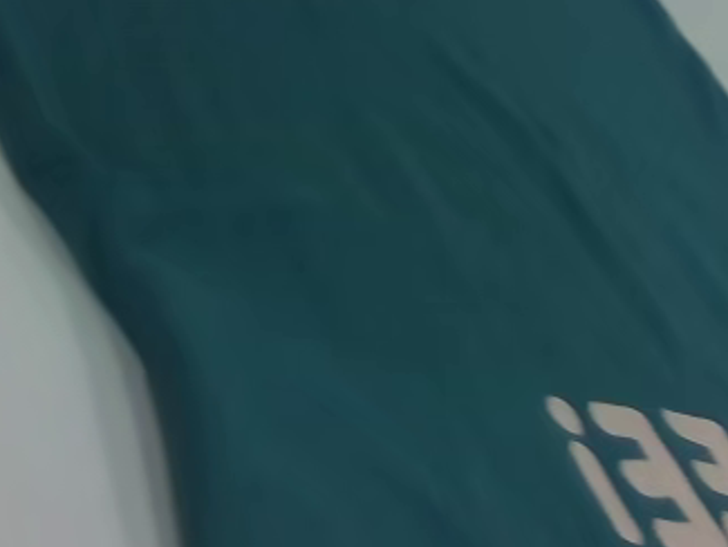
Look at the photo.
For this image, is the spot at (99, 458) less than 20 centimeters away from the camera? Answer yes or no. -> No.
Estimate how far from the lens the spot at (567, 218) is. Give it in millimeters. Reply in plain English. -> The spot at (567, 218) has a depth from the camera of 527 millimeters.
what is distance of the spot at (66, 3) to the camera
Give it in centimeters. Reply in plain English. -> The camera sees the spot at (66, 3) at a depth of 40 centimeters.
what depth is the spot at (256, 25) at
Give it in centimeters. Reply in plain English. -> The camera is separated from the spot at (256, 25) by 47 centimeters.
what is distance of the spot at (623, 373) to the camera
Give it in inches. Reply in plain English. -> The depth of the spot at (623, 373) is 18 inches.
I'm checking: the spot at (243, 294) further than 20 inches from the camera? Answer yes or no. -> No.
